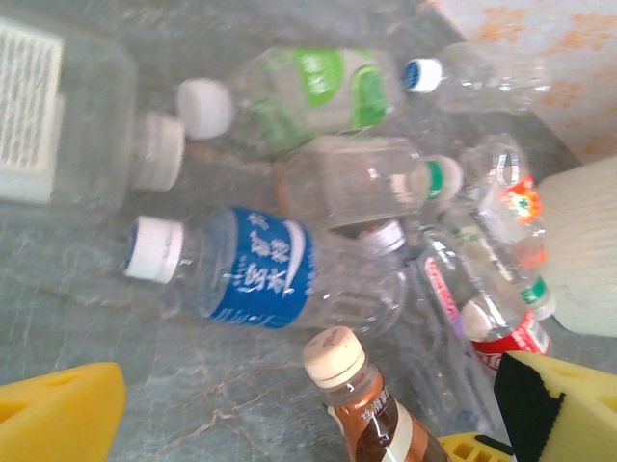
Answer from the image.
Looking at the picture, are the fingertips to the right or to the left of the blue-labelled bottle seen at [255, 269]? Right
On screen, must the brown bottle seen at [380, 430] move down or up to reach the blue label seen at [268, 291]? Up
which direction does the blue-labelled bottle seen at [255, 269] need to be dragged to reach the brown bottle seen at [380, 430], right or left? Right
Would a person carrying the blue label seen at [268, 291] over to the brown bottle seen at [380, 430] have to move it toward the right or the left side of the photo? Right
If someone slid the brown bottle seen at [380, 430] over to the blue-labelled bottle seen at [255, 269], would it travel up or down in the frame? Up
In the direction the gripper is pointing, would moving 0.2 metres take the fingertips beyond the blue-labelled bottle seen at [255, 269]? Yes
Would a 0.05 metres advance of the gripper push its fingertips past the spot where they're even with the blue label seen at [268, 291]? No
